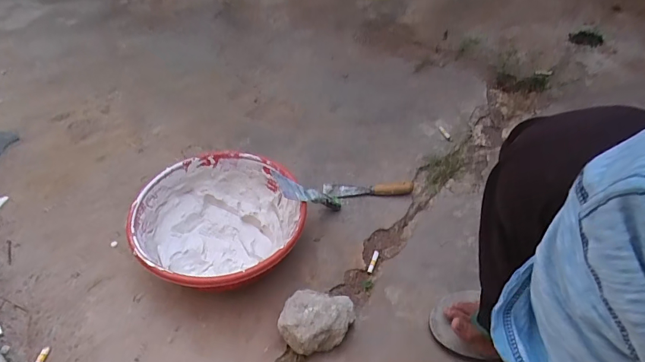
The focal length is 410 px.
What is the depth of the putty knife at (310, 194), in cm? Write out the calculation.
Edges: (271, 175), (341, 206)
True size across the view ≈ 12.7 cm
Size in pixels = √((341 − 271)² + (206 − 175)²) = 77 px
Distance = focal length × true size ÷ size in pixels = 410 × 12.7 ÷ 77 = 67.6 cm
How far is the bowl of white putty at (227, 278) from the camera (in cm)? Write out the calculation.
Edges: (126, 220), (306, 220)
True size across the view ≈ 28.9 cm
Size in pixels = 306 − 126 = 180 px
Distance = focal length × true size ÷ size in pixels = 410 × 28.9 ÷ 180 = 65.8 cm
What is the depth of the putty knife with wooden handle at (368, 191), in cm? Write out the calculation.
Edges: (322, 191), (413, 188)
True size across the view ≈ 17.5 cm
Size in pixels = √((413 − 322)² + (191 − 188)²) = 91 px
Distance = focal length × true size ÷ size in pixels = 410 × 17.5 ÷ 91 = 78.8 cm
